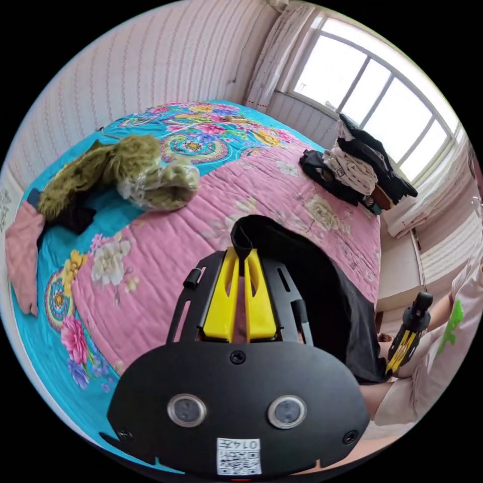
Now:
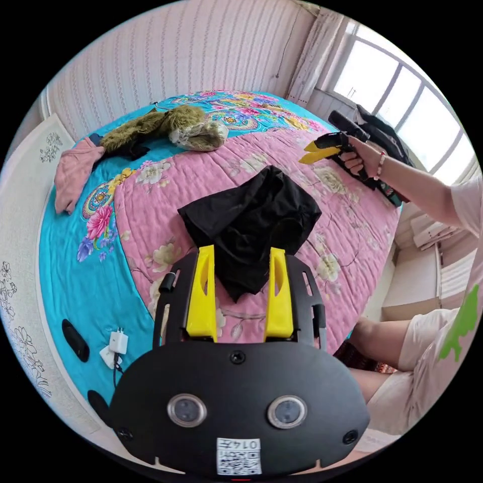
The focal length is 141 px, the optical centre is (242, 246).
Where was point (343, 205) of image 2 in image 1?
[340, 245]
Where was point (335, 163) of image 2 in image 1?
[320, 186]
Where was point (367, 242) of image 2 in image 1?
[364, 277]
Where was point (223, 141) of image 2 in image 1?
[195, 191]
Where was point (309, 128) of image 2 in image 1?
[280, 141]
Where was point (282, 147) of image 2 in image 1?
[266, 181]
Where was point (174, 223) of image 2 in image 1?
hidden
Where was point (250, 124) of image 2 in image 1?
[218, 148]
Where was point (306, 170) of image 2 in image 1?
[298, 209]
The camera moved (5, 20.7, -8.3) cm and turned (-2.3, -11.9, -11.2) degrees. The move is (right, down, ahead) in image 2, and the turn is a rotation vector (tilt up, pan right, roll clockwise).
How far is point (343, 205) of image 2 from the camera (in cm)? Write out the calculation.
Same point in image 1: (340, 245)
Lens distortion: too large to triangulate
Estimated depth ~ 43.7 cm
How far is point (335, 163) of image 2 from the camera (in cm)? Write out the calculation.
Same point in image 1: (320, 186)
Lens distortion: too large to triangulate
Estimated depth ~ 55.3 cm
